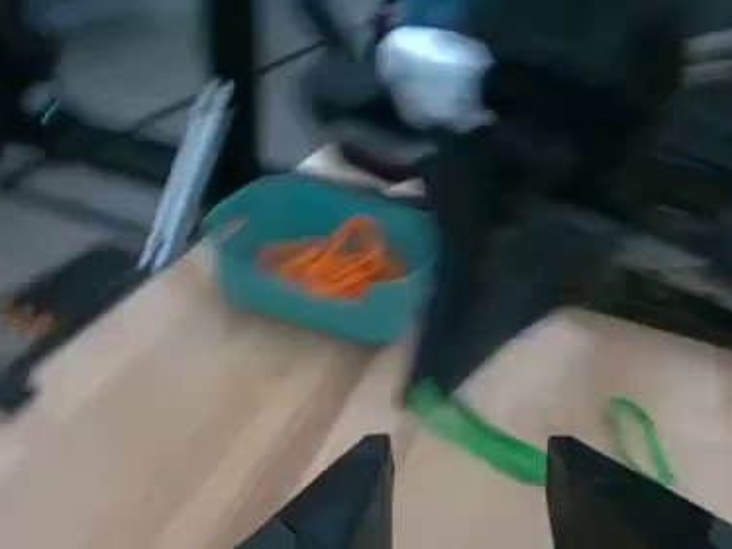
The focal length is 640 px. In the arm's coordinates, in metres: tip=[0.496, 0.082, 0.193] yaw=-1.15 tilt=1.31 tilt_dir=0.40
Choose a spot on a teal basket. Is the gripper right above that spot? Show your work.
Teal basket: at (291, 206)
Going straight down, the gripper lands: below the image
Offset right in the image ≈ -0.093 m
Offset up in the image ≈ 0.392 m
Image right, in the arm's axes = (cos(yaw), sin(yaw)) = (cos(-1.15), sin(-1.15)) = (0.408, -0.913)
Image up, in the arm's axes = (-sin(yaw), cos(yaw)) = (0.913, 0.408)
Move = offset right * image right + offset up * image up = -0.093 * (0.408, -0.913) + 0.392 * (0.913, 0.408) = (0.320, 0.245) m
Goal = tip + move = (0.496, 0.082) + (0.320, 0.245) = (0.816, 0.327) m
Length of the move = sqrt(0.320^2 + 0.245^2) = 0.403 m
Lined up (within 0.02 m)? 0.403 >= 0.02, so no
